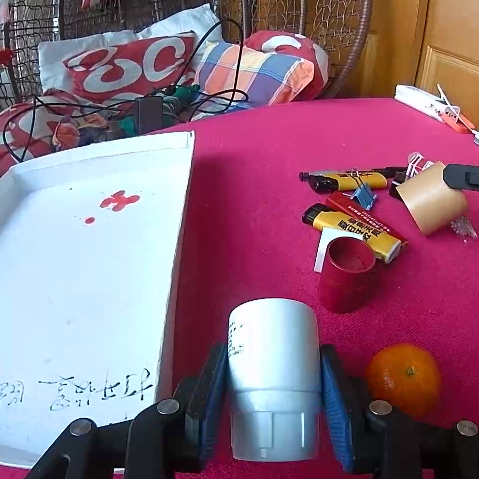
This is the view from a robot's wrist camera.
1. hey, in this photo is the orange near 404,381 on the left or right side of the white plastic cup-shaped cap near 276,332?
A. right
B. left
A
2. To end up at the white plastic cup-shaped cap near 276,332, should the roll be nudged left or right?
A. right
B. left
B
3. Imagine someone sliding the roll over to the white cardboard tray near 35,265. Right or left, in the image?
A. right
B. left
B
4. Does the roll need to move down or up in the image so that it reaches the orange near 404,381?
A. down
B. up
A
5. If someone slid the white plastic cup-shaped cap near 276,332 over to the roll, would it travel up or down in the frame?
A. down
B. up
B
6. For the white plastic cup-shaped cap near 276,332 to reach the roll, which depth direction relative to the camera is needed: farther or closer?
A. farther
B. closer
A
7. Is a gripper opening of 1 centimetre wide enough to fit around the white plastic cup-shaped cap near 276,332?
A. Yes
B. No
B
